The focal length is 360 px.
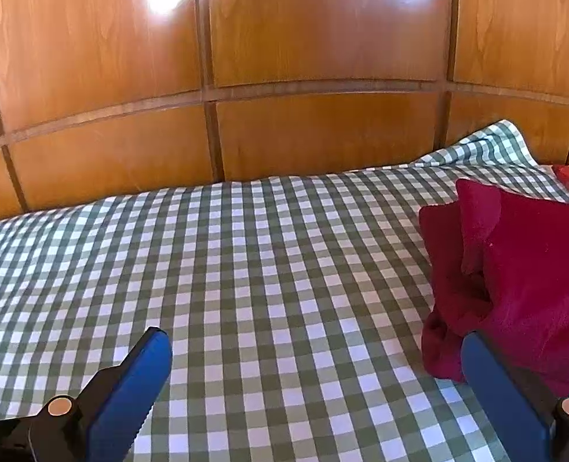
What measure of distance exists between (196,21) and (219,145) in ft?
0.648

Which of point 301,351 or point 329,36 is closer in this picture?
point 301,351

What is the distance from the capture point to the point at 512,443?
0.063 metres

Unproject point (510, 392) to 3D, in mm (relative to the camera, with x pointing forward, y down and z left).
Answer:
(69, 40, -55)

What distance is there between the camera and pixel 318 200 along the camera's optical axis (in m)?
0.475

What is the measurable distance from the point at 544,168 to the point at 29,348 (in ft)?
2.660

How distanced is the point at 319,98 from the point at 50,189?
493mm

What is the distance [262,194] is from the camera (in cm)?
49.4

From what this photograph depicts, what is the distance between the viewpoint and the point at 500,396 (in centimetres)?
7.3

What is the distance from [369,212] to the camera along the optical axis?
1.454ft

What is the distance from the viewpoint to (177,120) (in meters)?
0.514

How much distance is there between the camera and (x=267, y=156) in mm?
559

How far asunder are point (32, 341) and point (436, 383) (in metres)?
0.371

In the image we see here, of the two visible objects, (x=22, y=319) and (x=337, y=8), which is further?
(x=337, y=8)

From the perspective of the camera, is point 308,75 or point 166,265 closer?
point 166,265

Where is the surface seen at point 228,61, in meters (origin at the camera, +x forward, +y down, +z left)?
(0.470, -0.244, 0.084)

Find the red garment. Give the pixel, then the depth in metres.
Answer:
(544, 287), 0.209 metres

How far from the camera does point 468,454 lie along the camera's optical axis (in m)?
0.177
